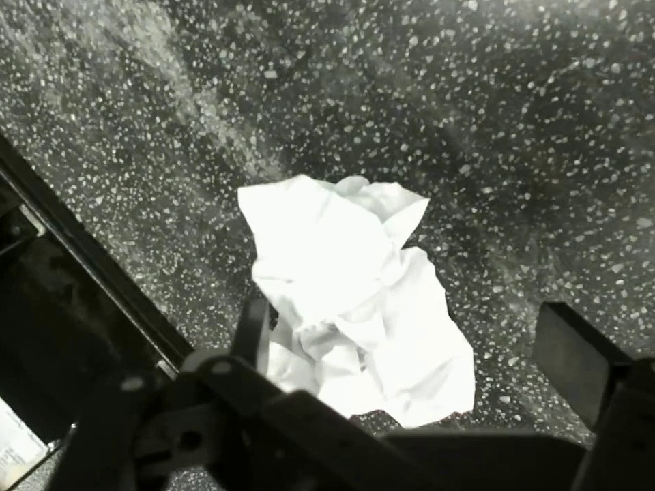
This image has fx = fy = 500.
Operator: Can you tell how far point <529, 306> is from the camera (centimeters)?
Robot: Roughly 21.0 cm.
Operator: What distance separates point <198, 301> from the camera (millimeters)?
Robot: 261 mm.
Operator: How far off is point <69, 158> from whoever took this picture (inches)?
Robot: Close to 9.9 in.
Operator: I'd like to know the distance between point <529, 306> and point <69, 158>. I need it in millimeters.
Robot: Best guess: 230 mm.
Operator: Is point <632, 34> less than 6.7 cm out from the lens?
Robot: no
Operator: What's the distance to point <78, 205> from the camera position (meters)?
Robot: Depth: 0.261 m.
